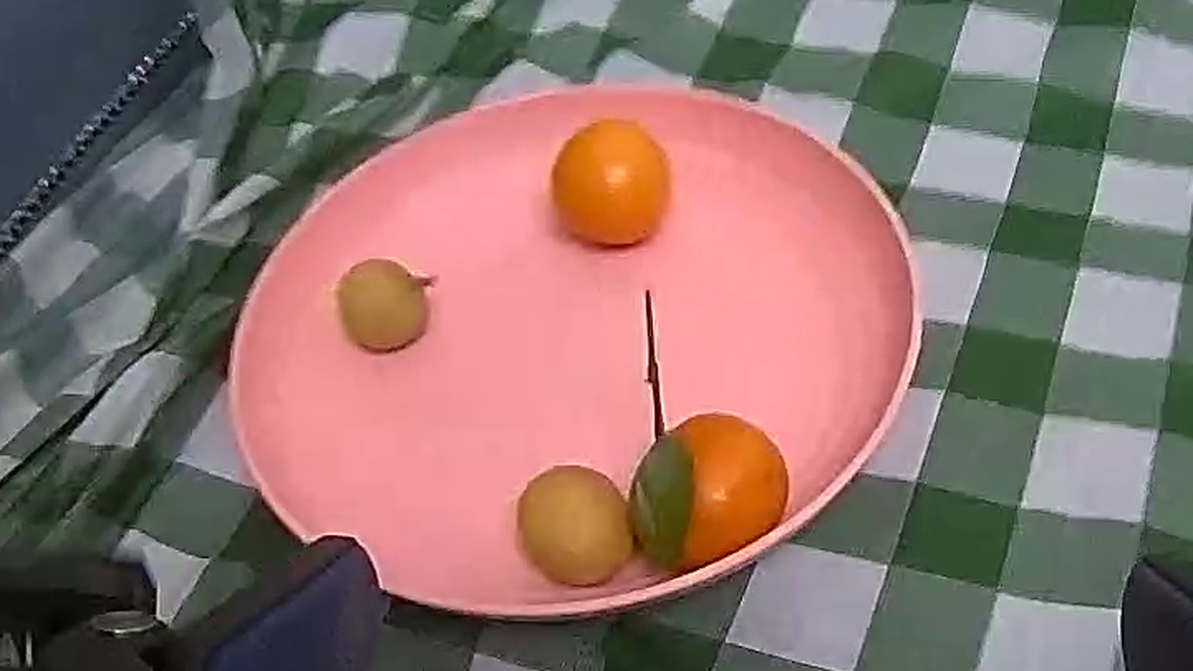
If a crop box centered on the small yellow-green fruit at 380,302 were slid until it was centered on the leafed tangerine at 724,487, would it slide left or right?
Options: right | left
right
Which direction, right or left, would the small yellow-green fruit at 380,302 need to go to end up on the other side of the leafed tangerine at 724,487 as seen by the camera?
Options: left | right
right
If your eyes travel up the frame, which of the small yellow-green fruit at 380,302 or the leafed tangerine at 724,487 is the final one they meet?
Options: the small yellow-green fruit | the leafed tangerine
the small yellow-green fruit
